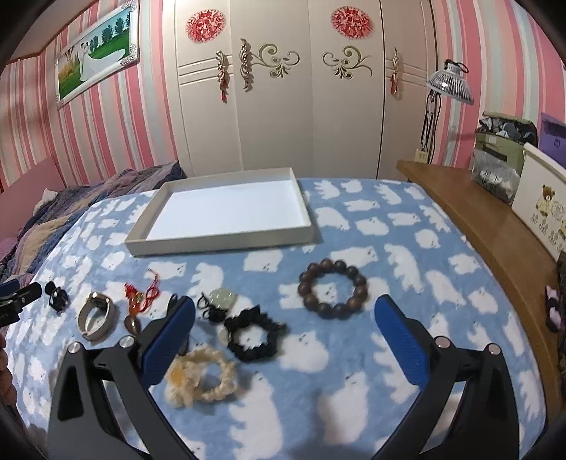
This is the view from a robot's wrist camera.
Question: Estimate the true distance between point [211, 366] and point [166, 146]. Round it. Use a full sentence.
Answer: Between point [211, 366] and point [166, 146], the distance is 77 inches.

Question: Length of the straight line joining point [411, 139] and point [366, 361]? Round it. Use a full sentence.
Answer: In the real scene, point [411, 139] and point [366, 361] are separated by 52 inches, point to point.

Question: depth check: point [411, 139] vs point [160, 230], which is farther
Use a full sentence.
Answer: Between point [411, 139] and point [160, 230], the object deeper in the scene is point [411, 139].

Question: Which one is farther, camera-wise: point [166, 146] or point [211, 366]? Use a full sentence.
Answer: Between point [211, 366] and point [166, 146], the one that lies farther from the camera is point [166, 146].

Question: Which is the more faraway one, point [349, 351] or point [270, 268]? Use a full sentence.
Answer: Out of point [349, 351] and point [270, 268], the one further from the camera is point [270, 268].

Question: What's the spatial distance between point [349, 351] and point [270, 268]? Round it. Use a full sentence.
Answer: distance from point [349, 351] to point [270, 268] is roughly 6 inches

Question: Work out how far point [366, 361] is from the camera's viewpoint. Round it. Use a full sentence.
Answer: Relative to the camera, point [366, 361] sits at a depth of 8 inches.

